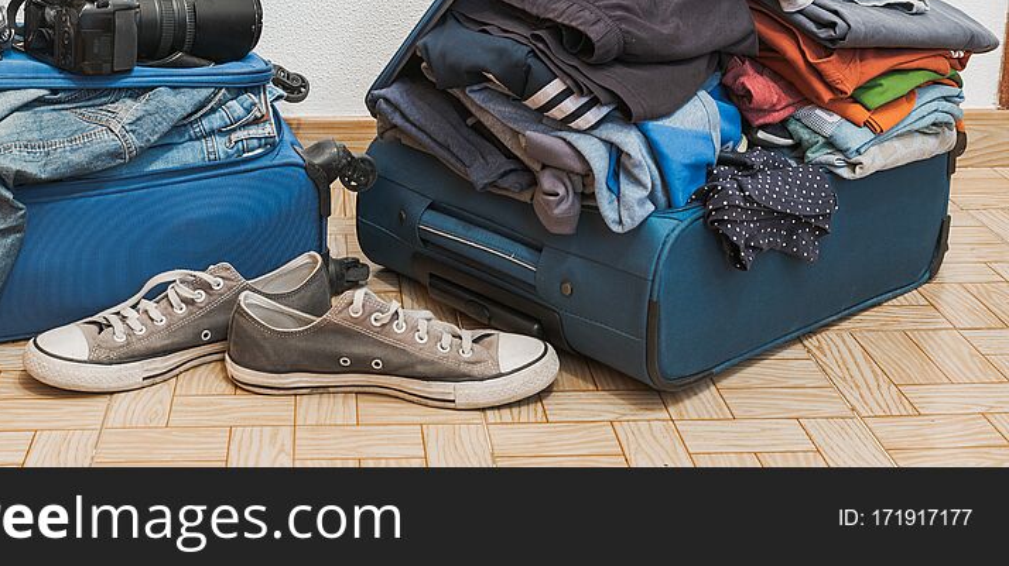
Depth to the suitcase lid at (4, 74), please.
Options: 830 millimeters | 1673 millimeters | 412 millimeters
1673 millimeters
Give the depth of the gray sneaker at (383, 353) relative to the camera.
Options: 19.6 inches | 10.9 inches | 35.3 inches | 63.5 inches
63.5 inches
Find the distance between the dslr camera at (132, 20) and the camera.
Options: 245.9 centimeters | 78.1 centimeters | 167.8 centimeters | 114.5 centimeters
167.8 centimeters
